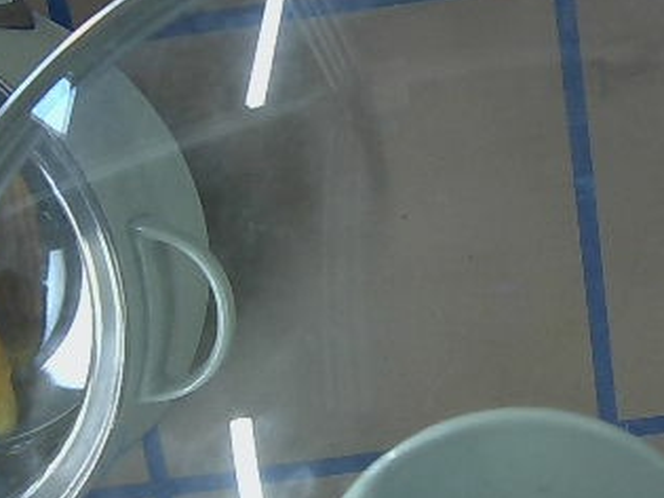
Query: How far back is the spot at (36, 117) relative to the spot at (479, 439), as seen by the camera? Use a full sentence.
Result: The front-to-back separation from the spot at (479, 439) back to the spot at (36, 117) is 3.6 centimetres.
Query: Is the gap between the camera and the spot at (167, 275) smaller than 92 centimetres?
Result: yes
Query: Is the spot at (603, 15) more distant from the camera than 32 centimetres?
Result: yes
Query: Estimate how far the spot at (167, 275) lies from the spot at (544, 332) in the physical scene. Use a full sentence.
Result: The segment joining the spot at (544, 332) and the spot at (167, 275) has a length of 20.5 centimetres.
Query: What's the spatial distance between the spot at (418, 385) and the spot at (603, 15)? Use a full sentence.
Result: The segment joining the spot at (418, 385) and the spot at (603, 15) has a length of 20.4 centimetres.
Query: Now find how far the spot at (479, 439) is from the spot at (380, 252). Use a full sentence.
Result: The real-world distance between the spot at (380, 252) and the spot at (479, 439) is approximately 32.9 centimetres.
Query: Checking: how far is the spot at (380, 252) from my camera right now? Use a full sentence.
Result: Relative to the camera, the spot at (380, 252) sits at a depth of 47.8 centimetres.
